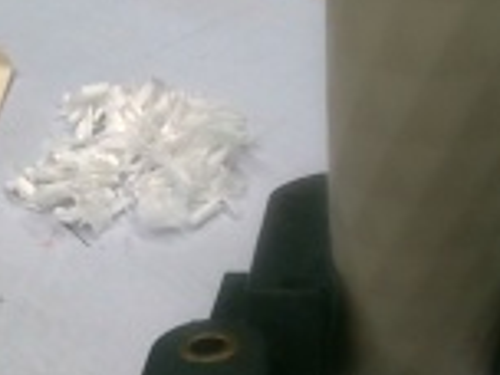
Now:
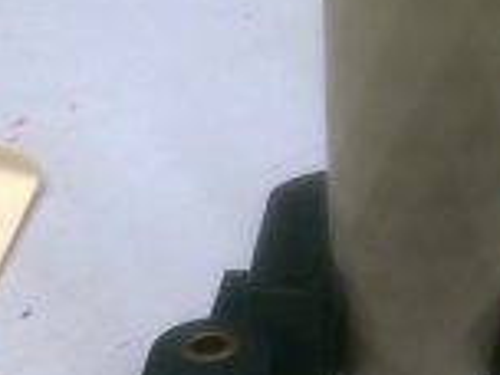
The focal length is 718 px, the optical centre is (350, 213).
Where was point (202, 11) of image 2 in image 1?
out of view
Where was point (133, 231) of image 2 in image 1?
[54, 103]
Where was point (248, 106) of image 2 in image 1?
[125, 31]
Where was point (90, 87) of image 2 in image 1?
[13, 37]
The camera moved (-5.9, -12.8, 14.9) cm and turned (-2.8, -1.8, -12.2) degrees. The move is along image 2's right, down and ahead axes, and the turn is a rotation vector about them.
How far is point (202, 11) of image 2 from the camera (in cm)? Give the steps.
Same point in image 1: out of view, so can't triangulate
Depth ≈ 40.2 cm
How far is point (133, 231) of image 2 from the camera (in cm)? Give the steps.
Same point in image 1: (54, 103)
Lens distortion: small
Without the rotation = (54, 103) rotated by (2.8, 1.8, 12.2) degrees = (110, 11)
Disparity in y = 11 - 231 = -220 px
Pixels from centre = 11 - 213 = -202 px
Depth = (focal length · move down - pixels from centre · move ahead) / disparity = (718 · (-12.8) - (-202) · 14.9) / (-220) = (-9190.4 - (-3009.8)) / (-220) = -6180.6 / (-220) = 28.1 cm
